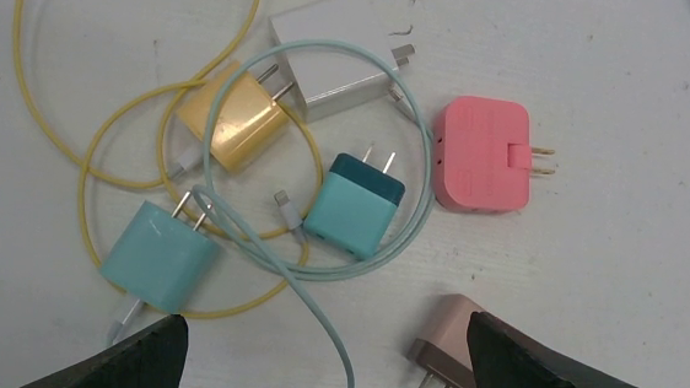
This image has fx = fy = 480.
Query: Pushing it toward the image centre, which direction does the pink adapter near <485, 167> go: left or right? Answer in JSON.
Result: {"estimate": "left"}
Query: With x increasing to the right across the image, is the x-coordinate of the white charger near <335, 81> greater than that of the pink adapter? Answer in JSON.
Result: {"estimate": "no"}
